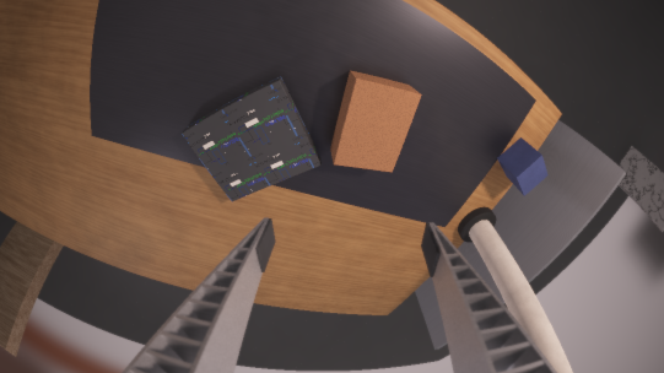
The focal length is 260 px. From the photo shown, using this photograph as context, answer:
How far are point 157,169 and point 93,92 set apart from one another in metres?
0.166

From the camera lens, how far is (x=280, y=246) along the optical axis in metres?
0.486

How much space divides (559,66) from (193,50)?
71.49 inches

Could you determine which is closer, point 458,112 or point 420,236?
point 458,112

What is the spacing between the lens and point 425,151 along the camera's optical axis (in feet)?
1.280

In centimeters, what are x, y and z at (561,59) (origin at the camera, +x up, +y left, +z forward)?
(78.2, -136.2, 103.0)

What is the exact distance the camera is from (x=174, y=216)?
41.8 centimetres

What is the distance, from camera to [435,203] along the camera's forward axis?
46.0cm

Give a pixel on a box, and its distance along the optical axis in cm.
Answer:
(373, 122), 30.6 cm

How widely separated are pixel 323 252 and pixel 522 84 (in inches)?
18.62

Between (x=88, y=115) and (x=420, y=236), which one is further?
(x=420, y=236)

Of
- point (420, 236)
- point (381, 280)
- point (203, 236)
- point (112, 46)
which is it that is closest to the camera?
point (112, 46)

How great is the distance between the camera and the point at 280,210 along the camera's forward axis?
43.3cm

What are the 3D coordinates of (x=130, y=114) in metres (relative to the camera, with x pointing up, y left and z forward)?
(0.104, 0.294, 0.298)

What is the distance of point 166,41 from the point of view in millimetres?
251

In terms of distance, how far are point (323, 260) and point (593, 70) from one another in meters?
2.115

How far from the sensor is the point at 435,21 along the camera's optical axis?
0.271m

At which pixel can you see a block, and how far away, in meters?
(523, 166), 0.359 meters

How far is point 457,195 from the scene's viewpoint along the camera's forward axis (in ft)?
1.493
